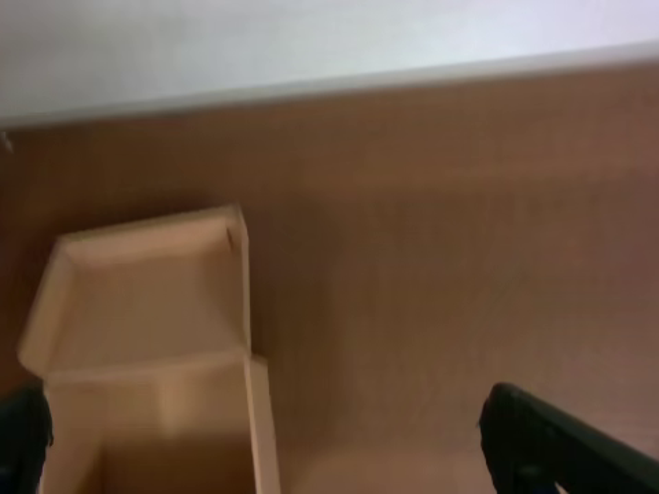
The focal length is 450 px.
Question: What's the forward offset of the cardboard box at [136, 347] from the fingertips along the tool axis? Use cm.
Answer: 27.2 cm.

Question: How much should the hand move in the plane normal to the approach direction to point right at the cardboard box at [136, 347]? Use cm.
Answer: 12.9 cm left / 20.3 cm down.

